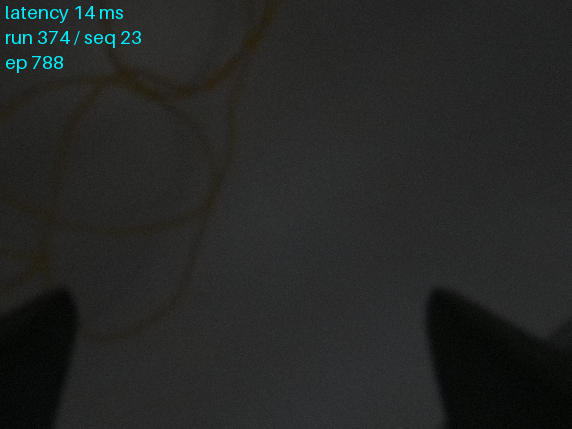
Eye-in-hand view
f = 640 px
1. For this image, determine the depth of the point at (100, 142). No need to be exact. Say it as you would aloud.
Two hundred forty-three millimetres
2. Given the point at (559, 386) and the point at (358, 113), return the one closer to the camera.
The point at (559, 386)
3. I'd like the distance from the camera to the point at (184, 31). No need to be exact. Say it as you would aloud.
Two hundred forty-seven millimetres
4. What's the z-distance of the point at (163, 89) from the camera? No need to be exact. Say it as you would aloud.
Two hundred forty-nine millimetres
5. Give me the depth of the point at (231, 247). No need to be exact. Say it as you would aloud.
Two hundred seventy-three millimetres
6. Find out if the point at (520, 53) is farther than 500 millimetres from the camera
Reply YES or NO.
NO
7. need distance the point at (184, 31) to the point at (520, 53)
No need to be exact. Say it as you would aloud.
One hundred sixty-five millimetres
